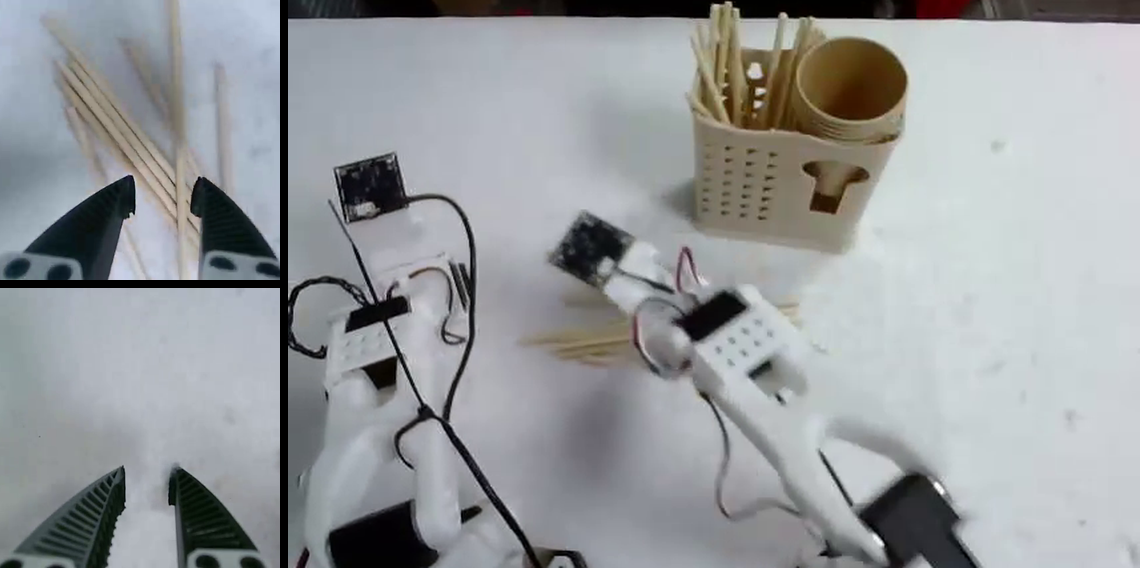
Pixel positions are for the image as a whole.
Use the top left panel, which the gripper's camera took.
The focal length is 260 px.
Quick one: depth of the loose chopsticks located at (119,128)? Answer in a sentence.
The range from the camera to the loose chopsticks located at (119,128) is 16.4 centimetres.
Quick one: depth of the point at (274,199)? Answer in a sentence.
The point at (274,199) appears at a camera distance of 18.1 centimetres.
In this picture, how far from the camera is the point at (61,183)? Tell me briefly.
The depth at the point at (61,183) is 15.9 centimetres.
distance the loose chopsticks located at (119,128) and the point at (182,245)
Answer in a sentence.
Taking depth into account, the loose chopsticks located at (119,128) and the point at (182,245) are 8.6 centimetres apart.
